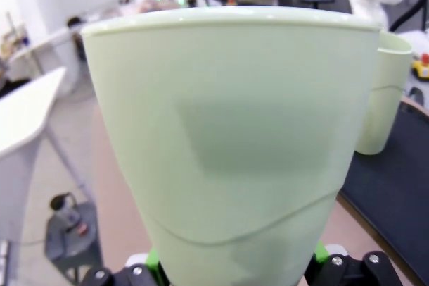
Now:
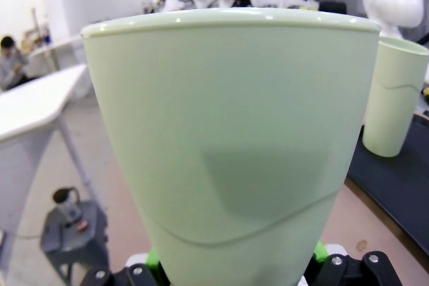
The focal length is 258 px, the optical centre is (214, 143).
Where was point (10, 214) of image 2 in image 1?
[11, 222]
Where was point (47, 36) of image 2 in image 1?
[25, 37]
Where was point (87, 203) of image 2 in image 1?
[84, 206]
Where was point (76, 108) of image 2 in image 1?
[63, 105]
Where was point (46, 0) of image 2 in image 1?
[20, 2]
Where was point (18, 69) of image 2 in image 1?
[0, 75]
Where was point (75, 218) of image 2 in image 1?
[74, 222]
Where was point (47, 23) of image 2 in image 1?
[23, 24]
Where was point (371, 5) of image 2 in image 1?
out of view
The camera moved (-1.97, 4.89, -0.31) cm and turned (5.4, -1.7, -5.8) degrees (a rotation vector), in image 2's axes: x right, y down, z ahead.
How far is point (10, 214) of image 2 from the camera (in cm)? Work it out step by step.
In image 1: (11, 222)
Lens distortion: too large to triangulate
Depth: about 147.4 cm
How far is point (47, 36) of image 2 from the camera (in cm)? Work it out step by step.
In image 1: (25, 37)
Lens distortion: too large to triangulate
Depth: about 266.9 cm
